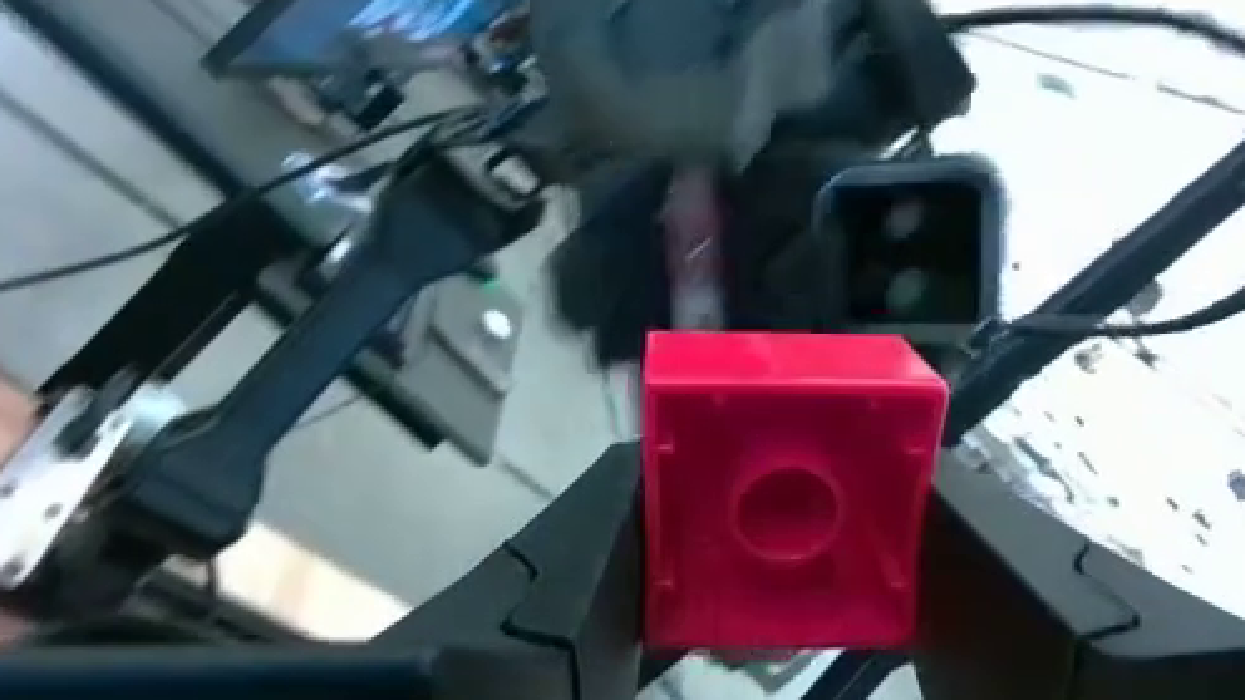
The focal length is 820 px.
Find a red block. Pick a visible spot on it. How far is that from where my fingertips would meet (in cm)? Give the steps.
Where the fingertips would meet: at (772, 473), depth ≈ 11.0 cm
Red block: at (794, 415), depth ≈ 8.7 cm
Forward = object depth - fingertip depth = 8.7 - 11.0 = -2.3 cm
Right of the fingertips ≈ 0.0 cm
Down from the fingertips ≈ -1.0 cm
Straight-line distance = √(forward² + right² + down²) = √((-2.3)² + 0.0² + (-1.0)²) = 2.5 cm
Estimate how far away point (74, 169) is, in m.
2.262
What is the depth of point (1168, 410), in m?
3.720
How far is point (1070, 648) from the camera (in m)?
0.060
